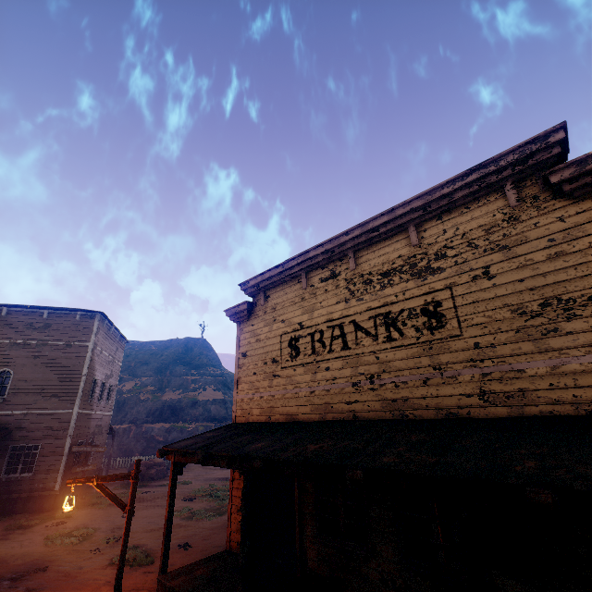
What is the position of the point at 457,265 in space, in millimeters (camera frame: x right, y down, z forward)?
(3297, -614, 6047)

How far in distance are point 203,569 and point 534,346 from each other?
8801mm

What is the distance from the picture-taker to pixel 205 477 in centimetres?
2345

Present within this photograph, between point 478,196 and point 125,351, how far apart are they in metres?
68.6

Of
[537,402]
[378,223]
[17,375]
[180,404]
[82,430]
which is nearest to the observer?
[537,402]

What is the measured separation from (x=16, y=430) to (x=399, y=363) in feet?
69.5

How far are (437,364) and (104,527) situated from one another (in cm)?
1638

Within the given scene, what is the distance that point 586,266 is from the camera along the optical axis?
4.68 metres

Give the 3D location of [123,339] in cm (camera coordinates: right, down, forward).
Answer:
(-1503, 383, 2578)

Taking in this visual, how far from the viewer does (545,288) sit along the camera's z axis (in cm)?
497

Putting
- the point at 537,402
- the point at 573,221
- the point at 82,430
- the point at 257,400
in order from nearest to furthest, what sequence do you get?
the point at 537,402 → the point at 573,221 → the point at 257,400 → the point at 82,430

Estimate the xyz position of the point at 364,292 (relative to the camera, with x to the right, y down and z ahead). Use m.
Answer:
(1.72, -0.08, 7.40)

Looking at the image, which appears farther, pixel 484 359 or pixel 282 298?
pixel 282 298

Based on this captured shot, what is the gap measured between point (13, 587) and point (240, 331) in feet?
32.0

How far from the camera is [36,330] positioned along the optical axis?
723 inches

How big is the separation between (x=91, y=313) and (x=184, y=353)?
4475cm

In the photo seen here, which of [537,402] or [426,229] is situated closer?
[537,402]

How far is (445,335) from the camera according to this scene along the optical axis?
19.2 feet

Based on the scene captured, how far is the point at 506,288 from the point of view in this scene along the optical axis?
17.6 feet

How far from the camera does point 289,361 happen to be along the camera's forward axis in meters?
8.57

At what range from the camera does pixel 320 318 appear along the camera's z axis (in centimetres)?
819

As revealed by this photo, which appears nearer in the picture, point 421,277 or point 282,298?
point 421,277

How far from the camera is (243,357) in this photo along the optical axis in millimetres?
10070
